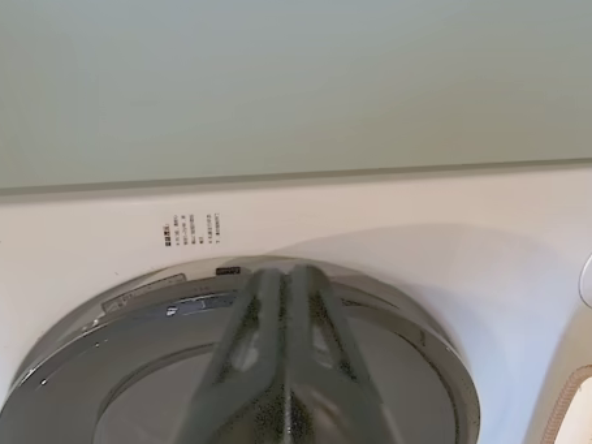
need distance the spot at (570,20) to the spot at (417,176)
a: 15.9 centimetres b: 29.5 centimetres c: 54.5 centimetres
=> a
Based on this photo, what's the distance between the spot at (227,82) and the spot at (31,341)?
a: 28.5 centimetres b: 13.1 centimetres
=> a
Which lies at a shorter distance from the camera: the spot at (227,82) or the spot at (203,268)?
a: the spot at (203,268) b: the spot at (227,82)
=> b
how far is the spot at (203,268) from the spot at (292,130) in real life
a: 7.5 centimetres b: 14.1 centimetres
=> b
